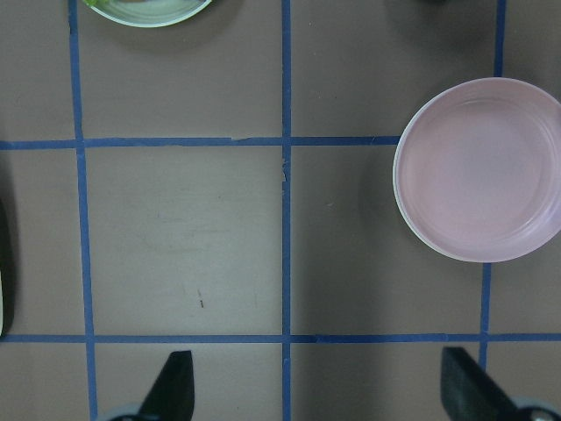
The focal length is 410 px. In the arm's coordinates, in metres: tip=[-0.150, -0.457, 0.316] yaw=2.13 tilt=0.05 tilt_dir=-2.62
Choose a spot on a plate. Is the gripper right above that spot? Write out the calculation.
Plate: at (478, 166)
Going straight down, the gripper lands at: (295, 244)
Offset right in the picture: about 0.214 m
Offset up in the picture: about 0.087 m
Picture right, in the arm's axes = (cos(yaw), sin(yaw)) = (cos(2.13), sin(2.13)) = (-0.531, 0.848)
Picture up, in the arm's axes = (-sin(yaw), cos(yaw)) = (-0.848, -0.531)
Move = offset right * picture right + offset up * picture up = 0.214 * (-0.531, 0.848) + 0.087 * (-0.848, -0.531) = (-0.187, 0.135) m
Goal = tip + move = (-0.150, -0.457) + (-0.187, 0.135) = (-0.337, -0.322) m
Distance to move = sqrt((-0.187)^2 + 0.135^2) = 0.231 m
Lined up (within 0.02 m)? 0.231 >= 0.02, so no
